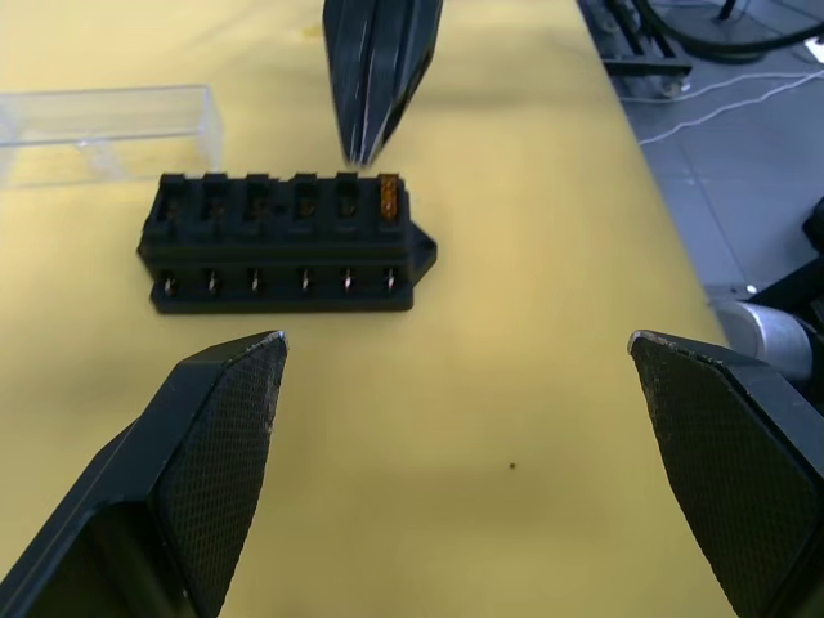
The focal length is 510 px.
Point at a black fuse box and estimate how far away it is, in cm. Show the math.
Position in the image: (259, 243)
Edge pixels: (140, 243), (434, 243)
Size in the image = 434 - 140 = 294 px
Actual size ≈ 10.1 cm
Depth = focal length × actual size / size in the image = 510 × 10.1 / 294 = 17.5 cm
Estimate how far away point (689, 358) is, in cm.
8.1
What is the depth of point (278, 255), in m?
0.17
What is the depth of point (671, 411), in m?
0.09
